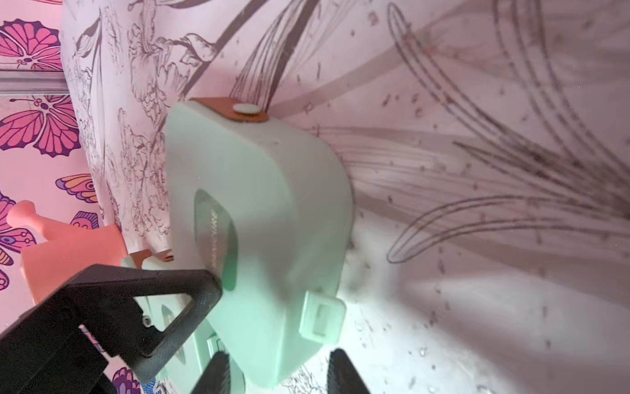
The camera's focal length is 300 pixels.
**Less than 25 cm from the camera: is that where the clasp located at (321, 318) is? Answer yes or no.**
yes

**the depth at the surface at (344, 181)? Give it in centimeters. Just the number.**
10.9

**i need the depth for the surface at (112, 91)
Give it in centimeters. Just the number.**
31.5

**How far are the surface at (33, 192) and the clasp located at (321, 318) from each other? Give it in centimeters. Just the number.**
69.1

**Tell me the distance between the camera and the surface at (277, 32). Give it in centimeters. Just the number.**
12.1

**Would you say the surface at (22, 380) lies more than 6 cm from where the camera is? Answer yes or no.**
yes

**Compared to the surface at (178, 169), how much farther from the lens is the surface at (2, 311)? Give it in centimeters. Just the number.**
32.2

